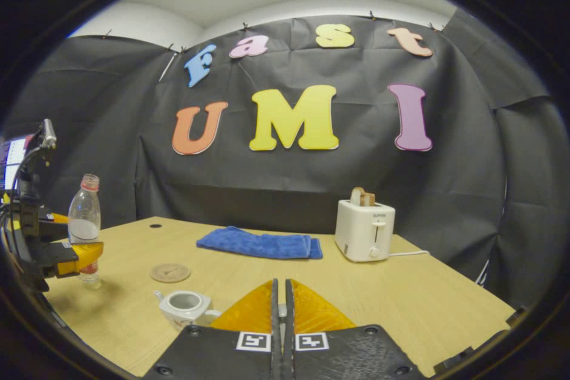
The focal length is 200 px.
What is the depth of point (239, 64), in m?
0.751
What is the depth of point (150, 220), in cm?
86.2
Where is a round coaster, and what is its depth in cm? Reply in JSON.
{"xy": [169, 273], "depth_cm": 37.7}
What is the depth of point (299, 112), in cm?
70.3
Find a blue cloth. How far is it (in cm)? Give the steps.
Pixel: (229, 239)
Edge pixels: (204, 236), (321, 250)
Span in pixels = √((321 − 204)² + (250 − 236)²) = 118 px
True span ≈ 36.1 cm
Depth = focal length × true span / span in pixels = 200 × 36.1 / 118 = 61.2 cm
